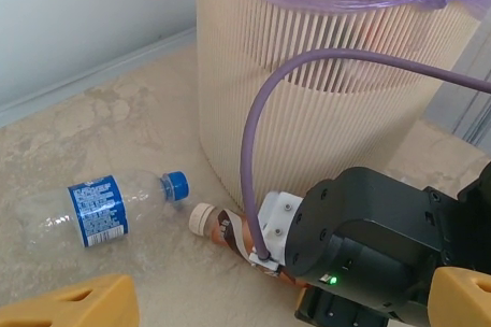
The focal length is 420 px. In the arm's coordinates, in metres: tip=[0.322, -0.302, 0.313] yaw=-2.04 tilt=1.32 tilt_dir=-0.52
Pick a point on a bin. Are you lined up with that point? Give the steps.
Bin: at (302, 123)
Where the gripper would land, going straight down: below the image
Error right in the image ≈ 0.044 m
Error up in the image ≈ 0.231 m
Image right, in the arm's axes = (cos(yaw), sin(yaw)) = (cos(-2.04), sin(-2.04)) = (-0.452, -0.892)
Image up, in the arm's axes = (-sin(yaw), cos(yaw)) = (0.892, -0.452)
Move = error right × image right + error up × image up = 0.044 × (-0.452, -0.892) + 0.231 × (0.892, -0.452) = (0.186, -0.144) m
Target = tip + move = (0.322, -0.302) + (0.186, -0.144) = (0.508, -0.446) m
Distance to move = √(0.186² + (-0.144)²) = 0.235 m
Lined up (within 0.02 m)? 0.235 ≥ 0.02, so no
